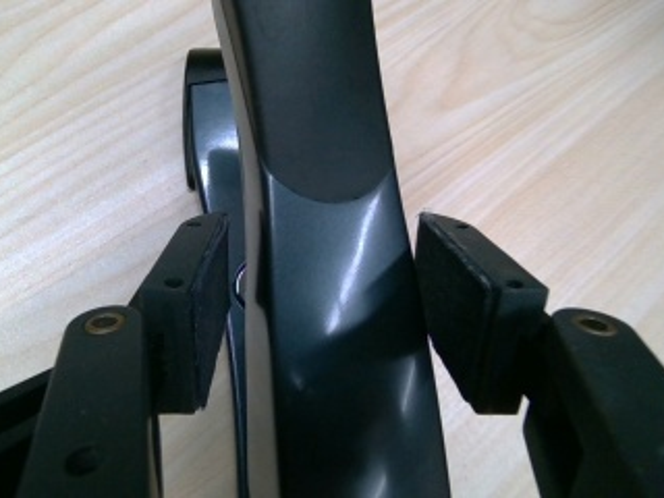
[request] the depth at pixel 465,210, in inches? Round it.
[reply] 8 inches
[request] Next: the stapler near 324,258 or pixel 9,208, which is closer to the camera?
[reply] The stapler near 324,258
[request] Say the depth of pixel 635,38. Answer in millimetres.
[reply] 268 millimetres
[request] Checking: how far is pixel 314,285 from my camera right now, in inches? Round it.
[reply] 4 inches
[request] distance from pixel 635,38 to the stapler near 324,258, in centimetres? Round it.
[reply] 28 centimetres
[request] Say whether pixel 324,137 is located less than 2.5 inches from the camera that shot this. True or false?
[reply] False
